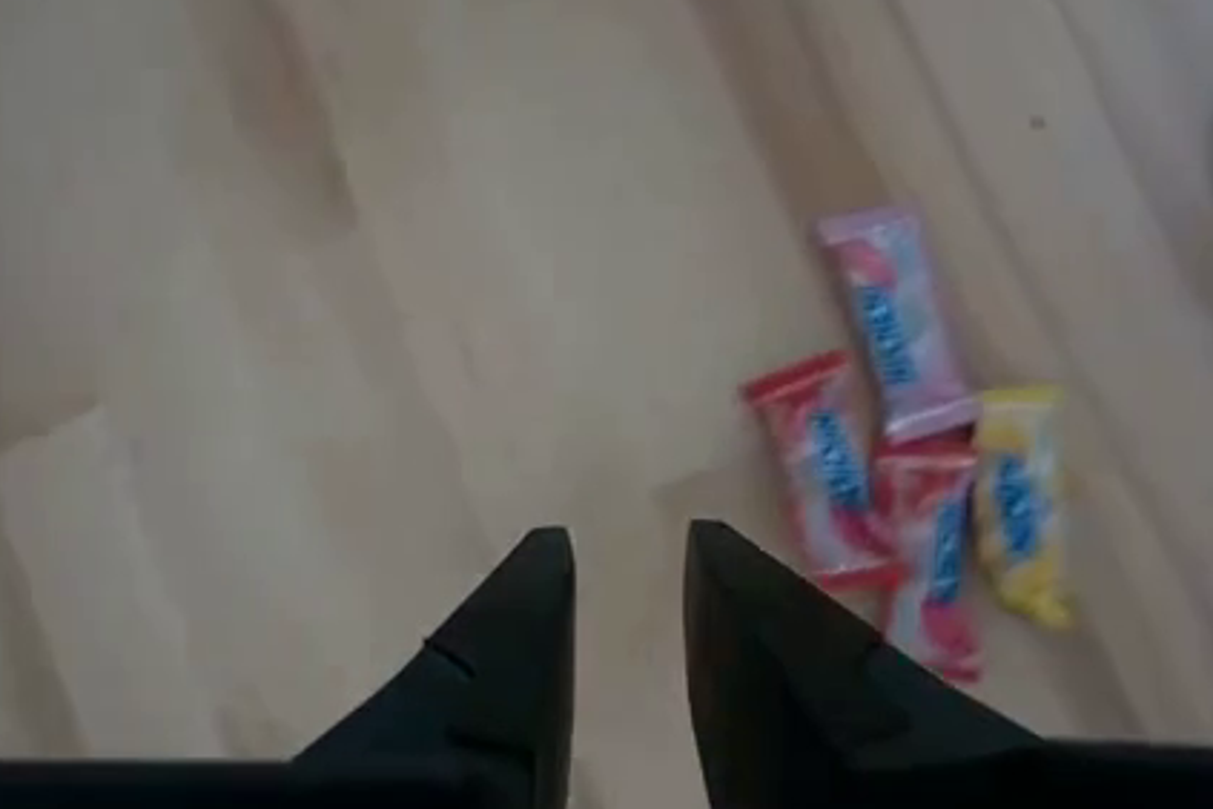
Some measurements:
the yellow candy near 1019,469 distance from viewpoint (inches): 9.2
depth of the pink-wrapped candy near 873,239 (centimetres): 24.8
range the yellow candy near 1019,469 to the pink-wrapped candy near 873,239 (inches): 2.7
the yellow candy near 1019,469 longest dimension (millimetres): 57
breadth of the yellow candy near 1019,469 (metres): 0.019
